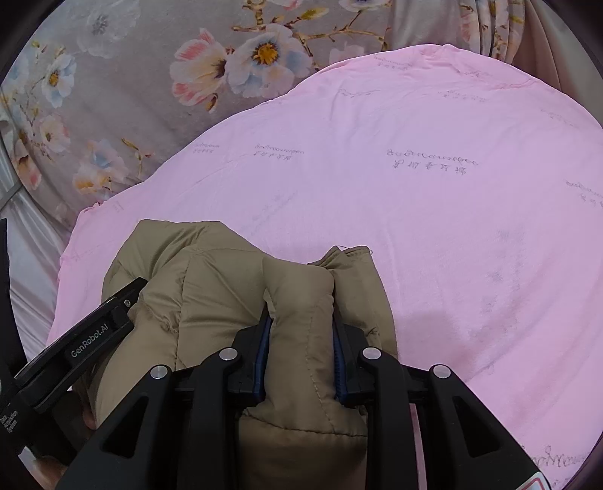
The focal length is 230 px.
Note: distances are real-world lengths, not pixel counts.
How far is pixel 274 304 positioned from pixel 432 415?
0.263ft

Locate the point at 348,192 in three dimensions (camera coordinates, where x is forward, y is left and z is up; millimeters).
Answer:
(211, -42, 56)

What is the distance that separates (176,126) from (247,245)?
0.607m

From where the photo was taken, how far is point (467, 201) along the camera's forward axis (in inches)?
5.85

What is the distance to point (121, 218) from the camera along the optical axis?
0.484 m

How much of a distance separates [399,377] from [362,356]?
0.050 ft

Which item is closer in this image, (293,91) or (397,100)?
(397,100)

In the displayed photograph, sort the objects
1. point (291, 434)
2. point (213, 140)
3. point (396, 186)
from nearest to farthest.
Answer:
point (291, 434) → point (396, 186) → point (213, 140)

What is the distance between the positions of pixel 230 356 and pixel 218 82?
2.093ft

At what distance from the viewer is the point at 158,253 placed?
0.151 metres

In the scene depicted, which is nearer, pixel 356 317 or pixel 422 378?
pixel 422 378

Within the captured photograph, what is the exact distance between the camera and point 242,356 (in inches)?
3.03

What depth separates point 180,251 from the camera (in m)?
0.141

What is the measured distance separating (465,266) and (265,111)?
512 mm

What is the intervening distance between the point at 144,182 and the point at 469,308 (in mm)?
782

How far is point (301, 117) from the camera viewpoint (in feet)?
1.245

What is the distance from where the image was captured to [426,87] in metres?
0.313

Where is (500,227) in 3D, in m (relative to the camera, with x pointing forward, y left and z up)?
(0.123, -0.143, 0.018)

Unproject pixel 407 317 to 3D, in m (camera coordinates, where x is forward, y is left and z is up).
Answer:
(0.122, -0.060, -0.037)

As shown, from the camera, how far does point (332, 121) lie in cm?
32.5

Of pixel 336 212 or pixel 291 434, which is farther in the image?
pixel 336 212

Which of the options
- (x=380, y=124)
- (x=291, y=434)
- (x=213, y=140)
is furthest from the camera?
(x=213, y=140)

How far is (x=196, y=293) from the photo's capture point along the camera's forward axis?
0.119m
